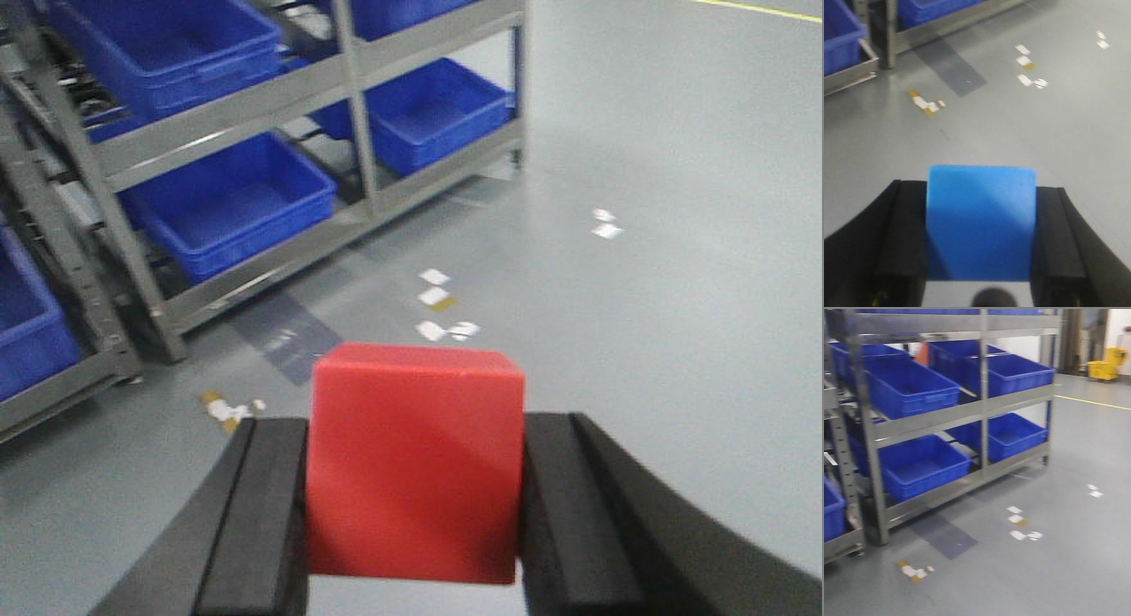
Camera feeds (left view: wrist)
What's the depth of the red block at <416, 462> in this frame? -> 10 cm
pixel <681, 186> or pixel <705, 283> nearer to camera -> pixel <705, 283>
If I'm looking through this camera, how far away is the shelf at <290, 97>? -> 135 cm
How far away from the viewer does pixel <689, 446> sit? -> 129 cm
